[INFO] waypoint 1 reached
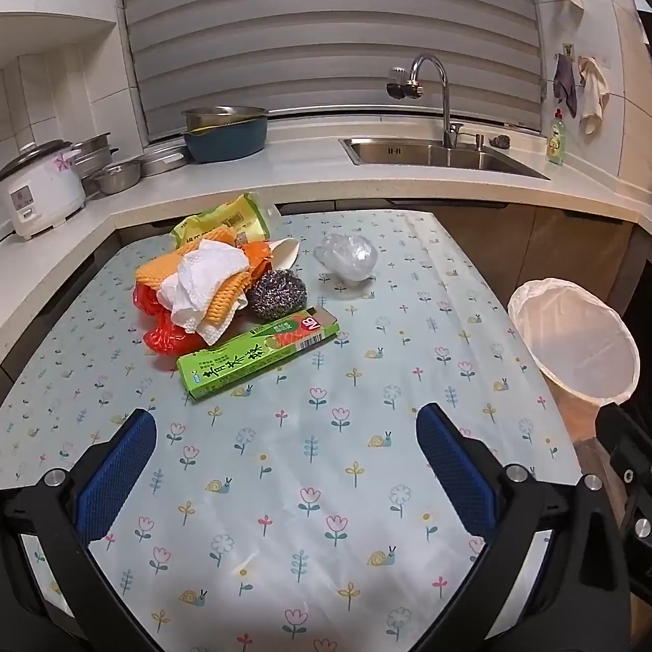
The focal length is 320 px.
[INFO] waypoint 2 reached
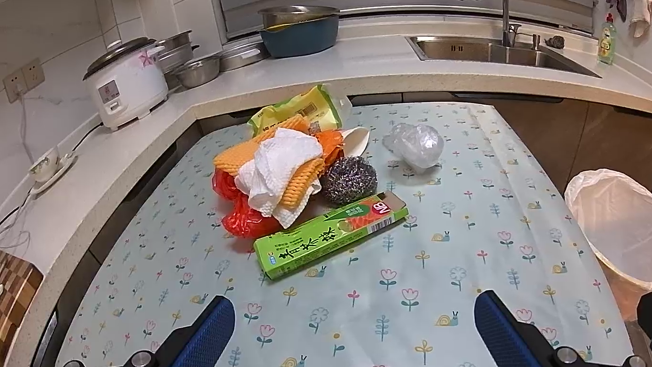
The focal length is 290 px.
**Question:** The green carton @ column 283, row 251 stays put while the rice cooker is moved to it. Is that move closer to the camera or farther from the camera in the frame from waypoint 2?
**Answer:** closer

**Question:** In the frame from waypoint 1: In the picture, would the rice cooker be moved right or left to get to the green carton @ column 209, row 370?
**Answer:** right

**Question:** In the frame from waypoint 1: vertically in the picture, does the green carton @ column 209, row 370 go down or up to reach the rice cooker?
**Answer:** up

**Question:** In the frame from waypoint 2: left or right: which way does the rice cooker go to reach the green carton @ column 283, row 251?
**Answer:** right

